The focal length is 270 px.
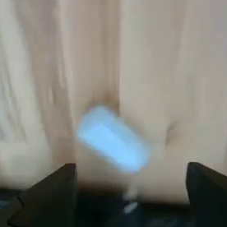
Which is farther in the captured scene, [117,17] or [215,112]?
[215,112]

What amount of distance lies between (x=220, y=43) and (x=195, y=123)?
74mm

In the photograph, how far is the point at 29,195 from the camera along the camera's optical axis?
7.4 cm

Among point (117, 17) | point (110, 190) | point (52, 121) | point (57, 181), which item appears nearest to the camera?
point (57, 181)

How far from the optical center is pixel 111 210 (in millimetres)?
291

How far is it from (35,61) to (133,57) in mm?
80

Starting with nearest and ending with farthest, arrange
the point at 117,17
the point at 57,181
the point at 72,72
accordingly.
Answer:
1. the point at 57,181
2. the point at 117,17
3. the point at 72,72

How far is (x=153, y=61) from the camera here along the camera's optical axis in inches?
8.34

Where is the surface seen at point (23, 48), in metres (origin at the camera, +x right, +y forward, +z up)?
(-0.072, 0.214, 0.052)

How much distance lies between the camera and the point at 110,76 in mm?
222

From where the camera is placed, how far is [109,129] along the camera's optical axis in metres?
0.23

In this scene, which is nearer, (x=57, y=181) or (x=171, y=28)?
(x=57, y=181)

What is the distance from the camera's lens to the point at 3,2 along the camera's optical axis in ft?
0.64

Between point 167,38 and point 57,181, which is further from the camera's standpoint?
point 167,38

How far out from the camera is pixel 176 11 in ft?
0.62

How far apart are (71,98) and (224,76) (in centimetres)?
12.8

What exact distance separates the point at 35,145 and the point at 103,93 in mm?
98

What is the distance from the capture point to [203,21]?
0.19 metres

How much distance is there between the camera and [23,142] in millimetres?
273

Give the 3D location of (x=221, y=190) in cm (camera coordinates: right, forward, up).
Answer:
(3.2, 7.8, -2.3)

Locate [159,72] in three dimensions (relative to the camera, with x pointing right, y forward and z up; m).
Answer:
(0.036, 0.217, 0.032)

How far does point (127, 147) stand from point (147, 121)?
1.26 inches

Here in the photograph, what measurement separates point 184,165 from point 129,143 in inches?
3.00
